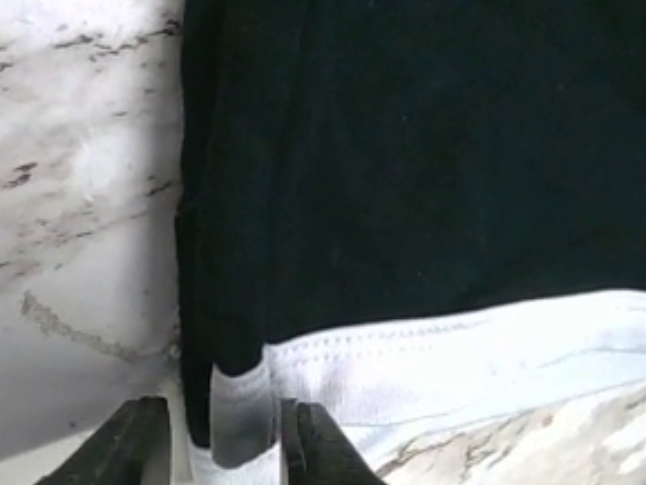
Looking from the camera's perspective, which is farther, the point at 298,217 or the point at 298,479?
the point at 298,217

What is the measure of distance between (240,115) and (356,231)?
0.107 ft

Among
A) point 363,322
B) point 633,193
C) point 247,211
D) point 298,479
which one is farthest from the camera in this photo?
point 633,193

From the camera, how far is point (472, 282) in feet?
0.537

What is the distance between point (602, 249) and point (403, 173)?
0.060 m

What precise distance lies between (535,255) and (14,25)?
0.348 ft

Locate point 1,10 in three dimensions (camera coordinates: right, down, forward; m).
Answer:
(-0.040, -0.029, 0.108)

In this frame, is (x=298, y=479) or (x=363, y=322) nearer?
(x=298, y=479)

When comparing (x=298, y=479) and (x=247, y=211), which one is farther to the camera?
(x=247, y=211)

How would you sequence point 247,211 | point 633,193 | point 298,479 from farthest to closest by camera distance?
point 633,193, point 247,211, point 298,479

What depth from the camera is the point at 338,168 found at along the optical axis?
0.451 ft

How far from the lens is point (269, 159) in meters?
0.126

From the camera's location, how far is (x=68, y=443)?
5.84 inches

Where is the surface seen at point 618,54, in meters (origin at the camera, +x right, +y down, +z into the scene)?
(0.051, -0.033, 0.160)

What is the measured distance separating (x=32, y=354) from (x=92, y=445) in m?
0.029

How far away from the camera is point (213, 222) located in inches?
5.05

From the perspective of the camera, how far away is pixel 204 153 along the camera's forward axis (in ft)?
0.425

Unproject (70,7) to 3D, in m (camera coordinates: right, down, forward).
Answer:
(-0.033, -0.030, 0.113)

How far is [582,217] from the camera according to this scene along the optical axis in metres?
0.175

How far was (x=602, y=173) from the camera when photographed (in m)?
0.172

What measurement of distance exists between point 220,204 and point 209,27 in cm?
2.4

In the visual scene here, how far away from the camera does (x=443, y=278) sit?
0.158 metres
